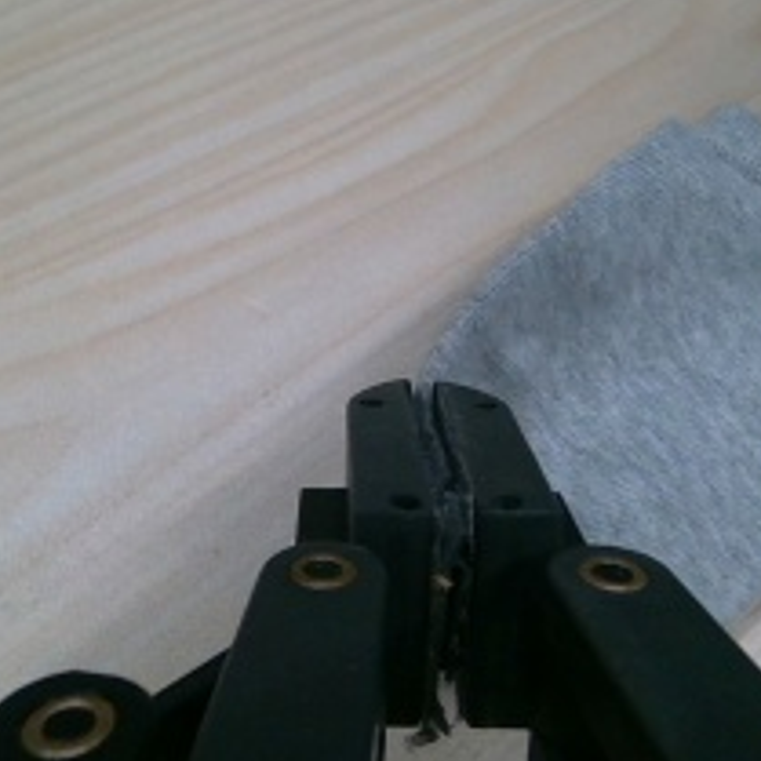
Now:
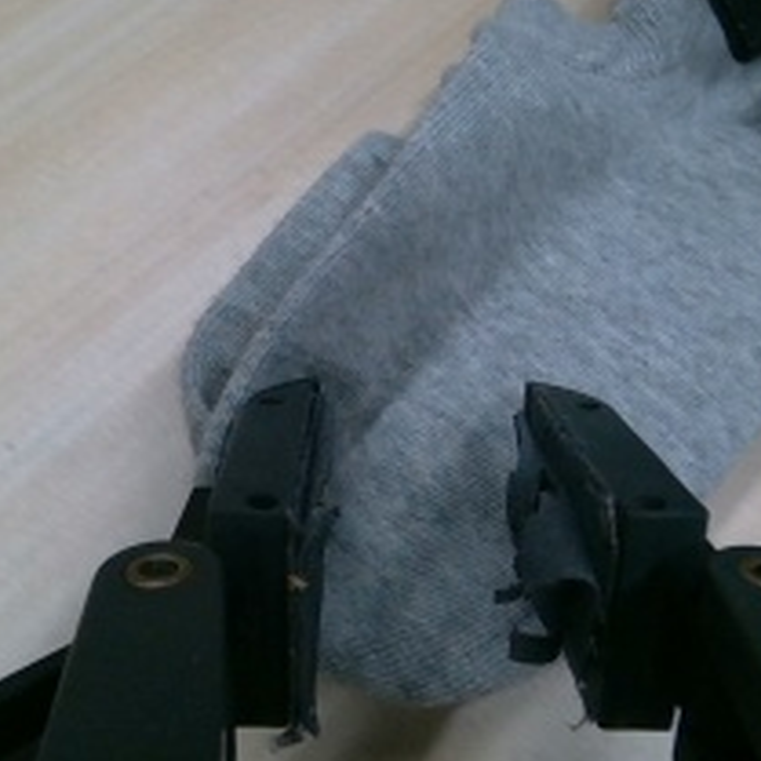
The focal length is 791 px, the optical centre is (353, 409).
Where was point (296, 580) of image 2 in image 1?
on the gripper
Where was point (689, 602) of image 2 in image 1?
on the gripper
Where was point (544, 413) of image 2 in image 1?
on the gripper
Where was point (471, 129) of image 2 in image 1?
moved
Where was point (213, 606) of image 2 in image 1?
on the gripper
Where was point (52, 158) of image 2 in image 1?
hidden
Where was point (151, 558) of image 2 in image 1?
on the gripper
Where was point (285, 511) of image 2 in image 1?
on the gripper
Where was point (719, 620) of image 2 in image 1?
on the gripper
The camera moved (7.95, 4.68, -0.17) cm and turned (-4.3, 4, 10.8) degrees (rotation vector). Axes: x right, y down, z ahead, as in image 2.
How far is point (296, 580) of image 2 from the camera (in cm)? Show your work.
Same point in image 1: it moves with the camera, so can't triangulate
Estimated depth ≈ 7.3 cm
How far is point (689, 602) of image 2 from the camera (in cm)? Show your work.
Same point in image 1: it moves with the camera, so can't triangulate
Estimated depth ≈ 6.8 cm
